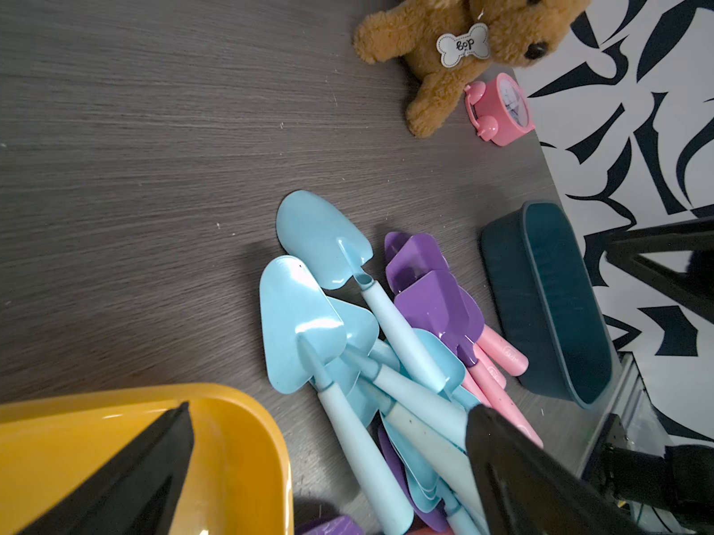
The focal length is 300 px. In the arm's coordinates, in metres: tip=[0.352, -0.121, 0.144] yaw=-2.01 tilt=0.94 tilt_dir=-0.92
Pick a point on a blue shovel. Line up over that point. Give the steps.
Blue shovel: at (302, 324)
Spot straight below the gripper: (254, 405)
Offset right in the image ~ 0.049 m
Offset up in the image ~ 0.044 m
Image right, in the arm's axes = (cos(yaw), sin(yaw)) = (cos(-2.01), sin(-2.01)) = (-0.425, -0.905)
Image up, in the arm's axes = (-sin(yaw), cos(yaw)) = (0.905, -0.425)
Move = offset right * image right + offset up * image up = 0.049 * (-0.425, -0.905) + 0.044 * (0.905, -0.425) = (0.019, -0.063) m
New position = tip + move = (0.352, -0.121) + (0.019, -0.063) = (0.371, -0.184) m
Distance to move = sqrt(0.019**2 + (-0.063)**2) = 0.066 m
Already lined up (within 0.02 m)? 0.066 >= 0.02, so no
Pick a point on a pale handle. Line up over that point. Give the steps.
Pale handle: at (388, 502)
Spot straight below the gripper: (254, 405)
Offset right in the image ~ 0.099 m
Offset up in the image ~ -0.061 m
Image right, in the arm's axes = (cos(yaw), sin(yaw)) = (cos(-2.01), sin(-2.01)) = (-0.425, -0.905)
Image up, in the arm's axes = (-sin(yaw), cos(yaw)) = (0.905, -0.425)
Move = offset right * image right + offset up * image up = 0.099 * (-0.425, -0.905) + (-0.061) * (0.905, -0.425) = (-0.097, -0.064) m
New position = tip + move = (0.352, -0.121) + (-0.097, -0.064) = (0.255, -0.185) m
Distance to move = sqrt((-0.097)**2 + (-0.064)**2) = 0.116 m
Already lined up (within 0.02 m)? 0.116 >= 0.02, so no
